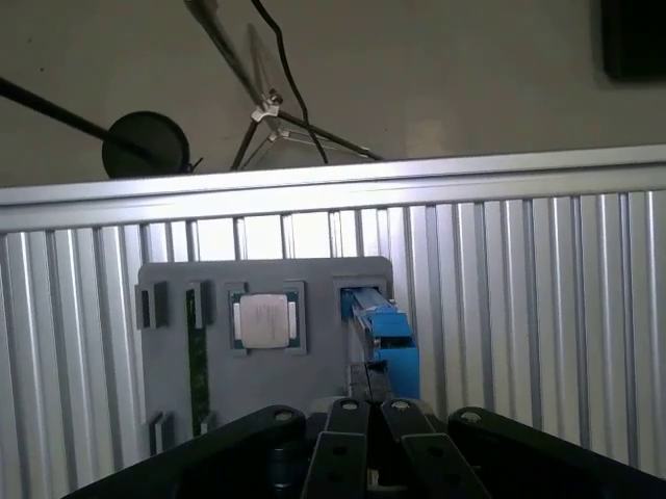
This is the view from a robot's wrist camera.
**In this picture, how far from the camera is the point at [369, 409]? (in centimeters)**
I'd say 10.6 cm.

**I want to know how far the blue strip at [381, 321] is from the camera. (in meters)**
0.181 m or so.

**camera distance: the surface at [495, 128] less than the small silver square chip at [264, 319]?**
No

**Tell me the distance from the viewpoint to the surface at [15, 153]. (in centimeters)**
Estimated at 118.3 cm.

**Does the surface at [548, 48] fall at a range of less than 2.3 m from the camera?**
Yes

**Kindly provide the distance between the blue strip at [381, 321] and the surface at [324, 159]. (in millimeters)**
Straight line: 945 mm.

